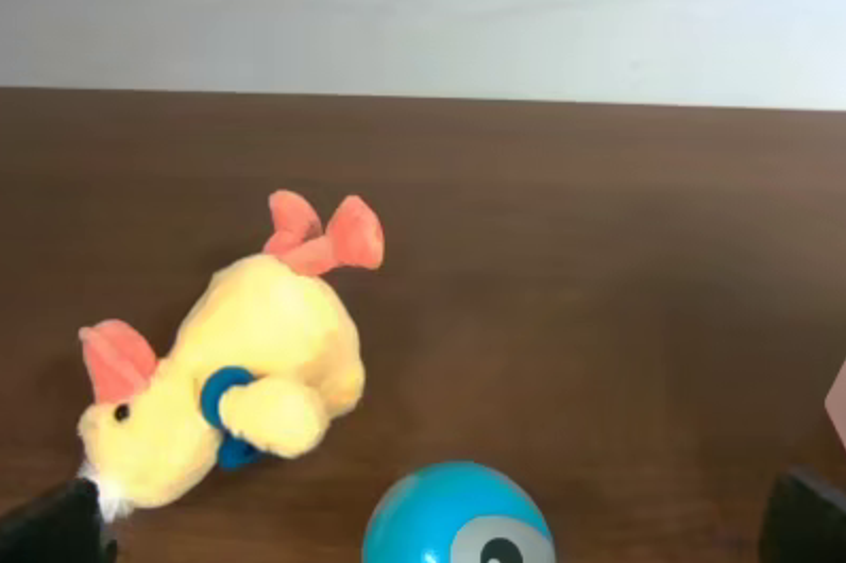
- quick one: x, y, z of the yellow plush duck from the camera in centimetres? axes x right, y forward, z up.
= (-6.8, 24.4, -4.2)
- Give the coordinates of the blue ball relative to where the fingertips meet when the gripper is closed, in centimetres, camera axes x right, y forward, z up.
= (0.5, 9.5, -4.0)
